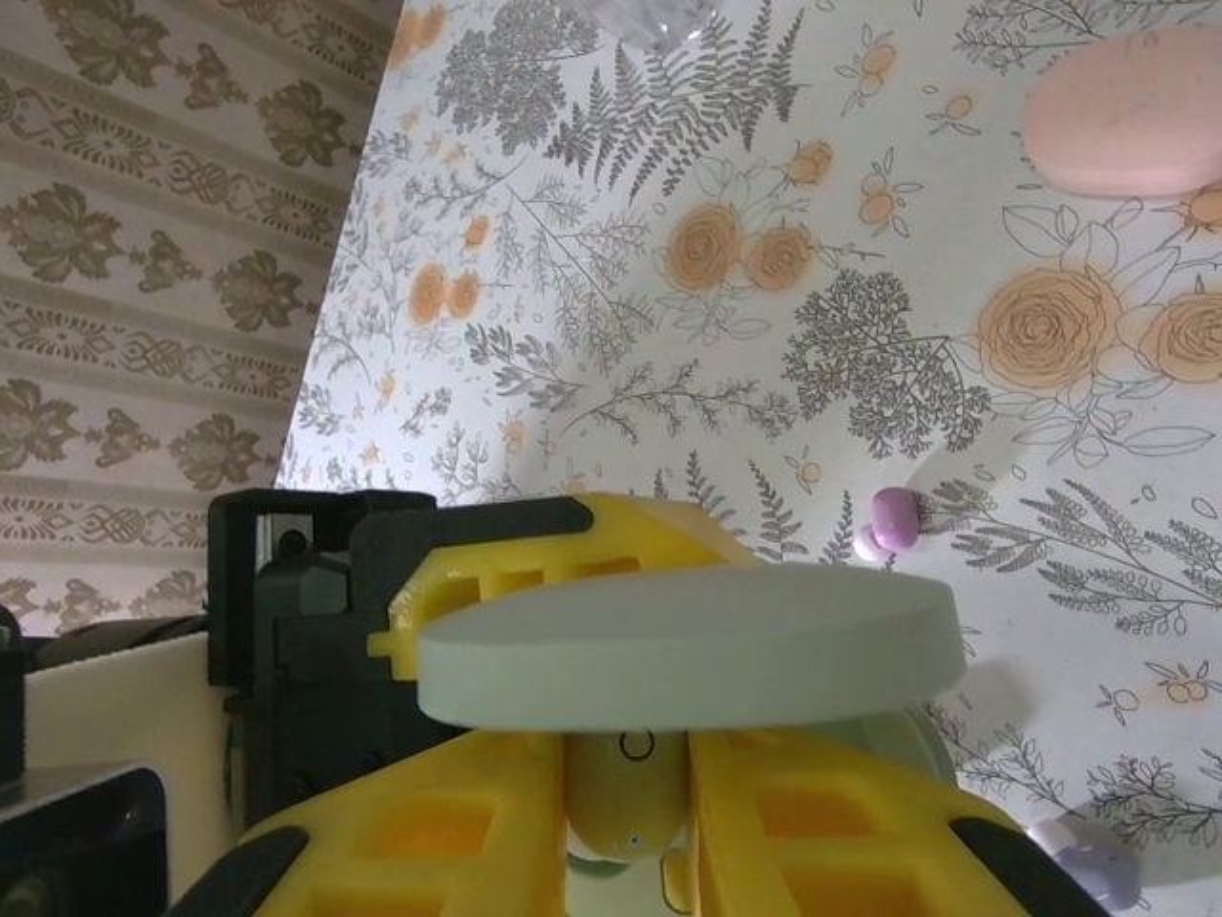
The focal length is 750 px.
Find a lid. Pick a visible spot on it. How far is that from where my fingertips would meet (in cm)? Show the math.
Where the fingertips would meet: at (626, 742), depth ≈ 9.3 cm
Lid: at (787, 644), depth ≈ 6.3 cm
Ahead = object depth − fingertip depth = 6.3 − 9.3 = -3.0 cm
Right of the fingertips ≈ 1.3 cm
Down from the fingertips ≈ -2.0 cm
Distance = √(ahead² + right² + down²) = √((-3.0)² + 1.3² + (-2.0)²) = 3.8 cm
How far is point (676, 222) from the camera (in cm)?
34.5
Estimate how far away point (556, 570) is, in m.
0.11
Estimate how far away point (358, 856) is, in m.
0.06
